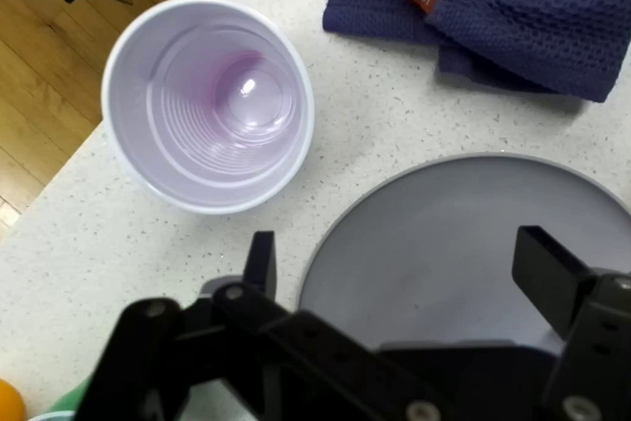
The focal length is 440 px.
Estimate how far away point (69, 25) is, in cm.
113.9
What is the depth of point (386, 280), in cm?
33.0
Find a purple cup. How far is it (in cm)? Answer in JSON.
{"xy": [207, 104], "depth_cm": 29.2}
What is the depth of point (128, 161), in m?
0.198
